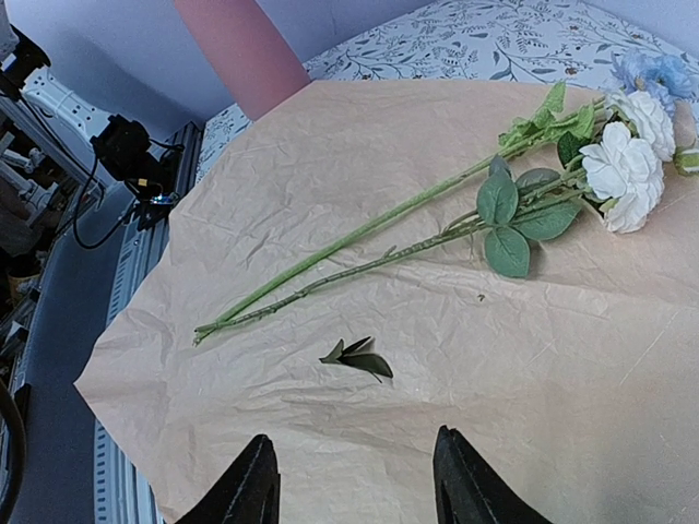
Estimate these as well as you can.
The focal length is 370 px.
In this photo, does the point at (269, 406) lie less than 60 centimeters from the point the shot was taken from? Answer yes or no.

Yes.

